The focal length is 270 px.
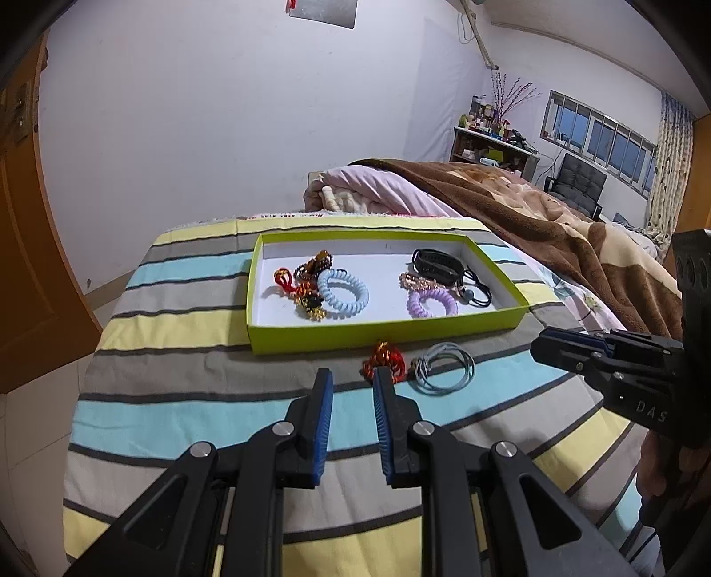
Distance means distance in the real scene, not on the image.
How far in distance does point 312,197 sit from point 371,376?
2.144 ft

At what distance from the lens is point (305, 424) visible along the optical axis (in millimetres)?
81

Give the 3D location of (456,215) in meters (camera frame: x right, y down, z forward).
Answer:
(0.237, -0.203, 0.558)

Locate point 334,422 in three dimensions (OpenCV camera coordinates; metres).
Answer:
(-0.011, 0.080, 0.174)

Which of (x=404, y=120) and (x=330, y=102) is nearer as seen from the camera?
(x=330, y=102)

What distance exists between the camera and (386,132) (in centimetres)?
148.1

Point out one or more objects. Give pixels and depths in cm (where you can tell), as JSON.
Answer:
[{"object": "grey hair tie", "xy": [444, 367]}, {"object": "red-gold charm", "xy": [384, 357], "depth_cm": 20.2}, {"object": "brown blanket", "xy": [555, 231], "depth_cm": 59.4}, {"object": "lime-green tray", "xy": [381, 334], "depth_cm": 21.5}, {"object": "purple coil band", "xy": [432, 303]}, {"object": "black wristband", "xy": [436, 266]}]

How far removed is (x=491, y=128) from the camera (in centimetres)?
187.3

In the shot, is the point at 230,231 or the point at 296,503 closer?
the point at 296,503

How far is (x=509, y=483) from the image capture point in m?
0.050

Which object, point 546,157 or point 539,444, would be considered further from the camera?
point 546,157

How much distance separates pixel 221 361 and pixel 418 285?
209mm

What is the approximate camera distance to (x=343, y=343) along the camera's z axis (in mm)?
214

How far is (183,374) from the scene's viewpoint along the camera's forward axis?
18.1 centimetres

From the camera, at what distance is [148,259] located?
0.292 meters

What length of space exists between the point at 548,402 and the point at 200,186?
1304 mm

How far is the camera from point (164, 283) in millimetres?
258

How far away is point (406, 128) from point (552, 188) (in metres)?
1.368
